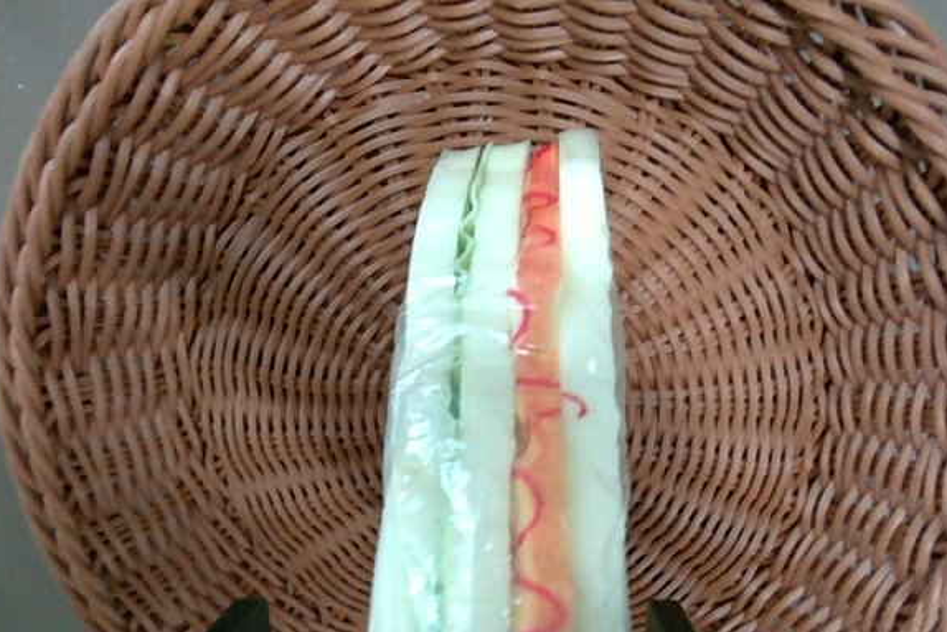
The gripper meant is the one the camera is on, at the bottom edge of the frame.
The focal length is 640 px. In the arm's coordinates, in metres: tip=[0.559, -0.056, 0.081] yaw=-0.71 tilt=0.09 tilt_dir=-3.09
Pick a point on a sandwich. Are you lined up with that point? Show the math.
Sandwich: pixel (499, 448)
Spot straight below the gripper: (463, 609)
Error right in the picture ≈ 0.011 m
Error up in the picture ≈ 0.048 m
Picture right, in the arm's axes = (cos(yaw), sin(yaw)) = (cos(-0.71), sin(-0.71)) = (0.758, -0.652)
Picture up, in the arm's axes = (-sin(yaw), cos(yaw)) = (0.652, 0.758)
Move = error right × picture right + error up × picture up = 0.011 × (0.758, -0.652) + 0.048 × (0.652, 0.758) = (0.040, 0.029) m
Target = tip + move = (0.559, -0.056) + (0.040, 0.029) = (0.599, -0.027) m
Length of the move = √(0.040² + 0.029²) = 0.049 m
Lined up (within 0.02 m)? 0.049 ≥ 0.02, so no
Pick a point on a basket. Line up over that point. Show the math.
Basket: pixel (804, 330)
Spot straight below the gripper: (463, 609)
Error right in the picture ≈ 0.105 m
Error up in the picture ≈ 0.063 m
Picture right, in the arm's axes = (cos(yaw), sin(yaw)) = (cos(-0.71), sin(-0.71)) = (0.758, -0.652)
Picture up, in the arm's axes = (-sin(yaw), cos(yaw)) = (0.652, 0.758)
Move = error right × picture right + error up × picture up = 0.105 × (0.758, -0.652) + 0.063 × (0.652, 0.758) = (0.121, -0.021) m
Target = tip + move = (0.559, -0.056) + (0.121, -0.021) = (0.680, -0.077) m
Length of the move = √(0.121² + (-0.021)²) = 0.123 m
Lined up already (within 0.02 m)? 0.123 ≥ 0.02, so no
